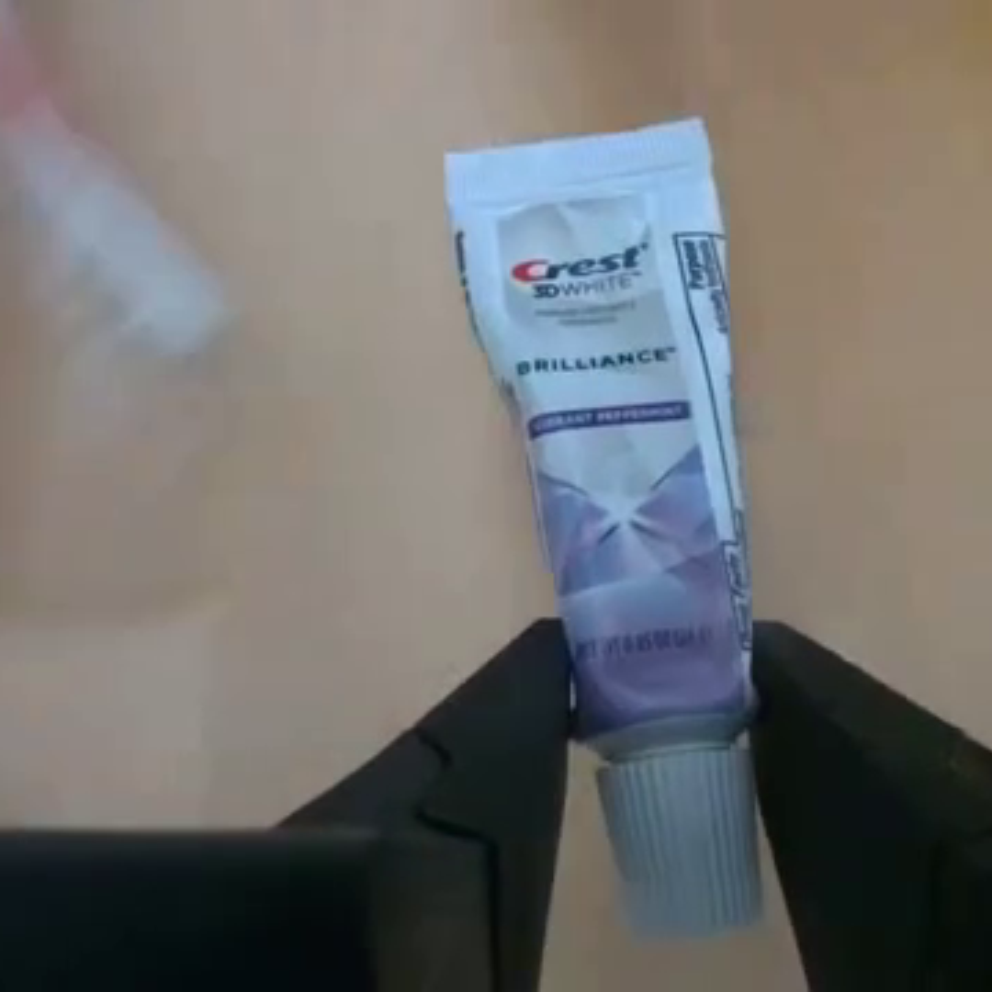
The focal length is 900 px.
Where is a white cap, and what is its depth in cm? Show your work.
Pixel: (679, 830)
Edges: (670, 744), (703, 934)
Size in the image = √((703 - 670)² + (934 - 744)²) = 193 px
Actual size ≈ 2.0 cm
Depth = focal length × actual size / size in the image = 900 × 2.0 / 193 = 9.3 cm
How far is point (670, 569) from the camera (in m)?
0.096
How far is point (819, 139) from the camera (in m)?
0.180
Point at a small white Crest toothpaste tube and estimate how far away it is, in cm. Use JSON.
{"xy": [604, 414], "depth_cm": 10.4}
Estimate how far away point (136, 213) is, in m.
0.172
